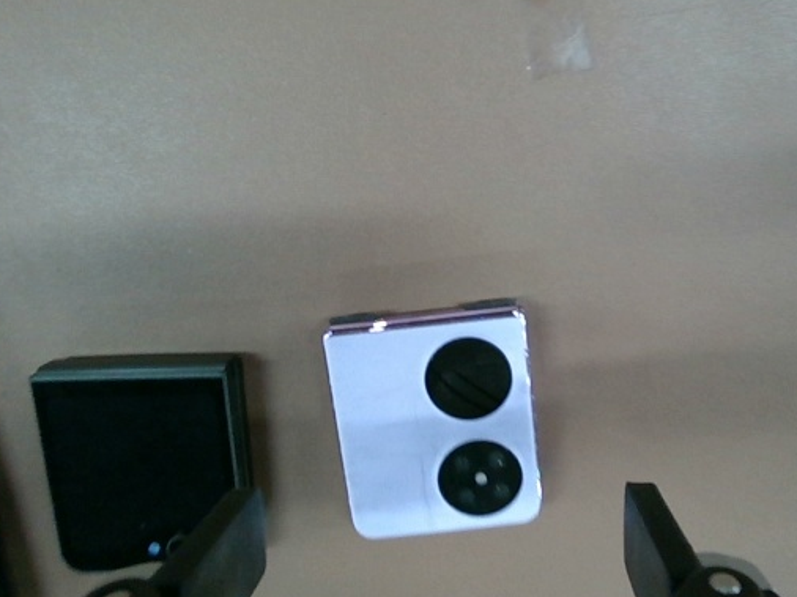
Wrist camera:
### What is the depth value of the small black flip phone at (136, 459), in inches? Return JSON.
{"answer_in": 9.1}

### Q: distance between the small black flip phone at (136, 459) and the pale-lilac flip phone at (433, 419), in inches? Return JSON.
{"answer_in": 4.5}

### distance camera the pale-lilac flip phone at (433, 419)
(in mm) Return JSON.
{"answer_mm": 231}

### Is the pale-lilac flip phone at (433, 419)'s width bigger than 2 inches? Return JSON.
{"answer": true}

